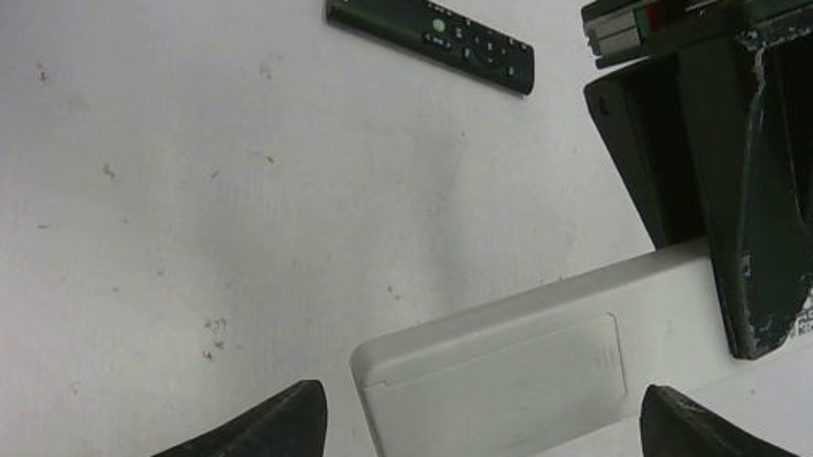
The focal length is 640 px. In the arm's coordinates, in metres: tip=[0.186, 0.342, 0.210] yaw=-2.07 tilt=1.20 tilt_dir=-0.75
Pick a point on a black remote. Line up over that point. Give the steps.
Black remote: at (363, 2)
Going straight down, the gripper lands at: (481, 400)
Offset right in the picture ≈ 0.030 m, ignoring height (the point only appears left of the landing spot because of the viewpoint)
Offset up in the picture ≈ 0.266 m
Picture right, in the arm's axes = (cos(yaw), sin(yaw)) = (cos(-2.07), sin(-2.07)) = (-0.479, -0.878)
Picture up, in the arm's axes = (-sin(yaw), cos(yaw)) = (0.878, -0.479)
Move = offset right * picture right + offset up * picture up = 0.030 * (-0.479, -0.878) + 0.266 * (0.878, -0.479) = (0.219, -0.154) m
New position = tip + move = (0.186, 0.342) + (0.219, -0.154) = (0.405, 0.188) m
Distance to move = sqrt(0.219^2 + (-0.154)^2) = 0.268 m
Lined up to begin with (within 0.02 m)? 0.268 >= 0.02, so no
